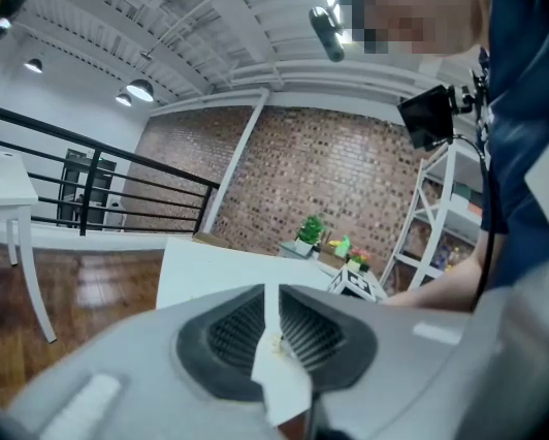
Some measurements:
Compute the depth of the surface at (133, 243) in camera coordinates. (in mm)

1384 millimeters

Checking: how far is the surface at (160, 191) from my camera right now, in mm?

2930 millimeters

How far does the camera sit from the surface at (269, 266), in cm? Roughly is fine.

68 centimeters

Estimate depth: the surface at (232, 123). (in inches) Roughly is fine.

87 inches

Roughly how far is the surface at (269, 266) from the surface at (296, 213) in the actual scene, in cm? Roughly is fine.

112 centimeters

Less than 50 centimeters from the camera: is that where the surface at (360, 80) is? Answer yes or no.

No

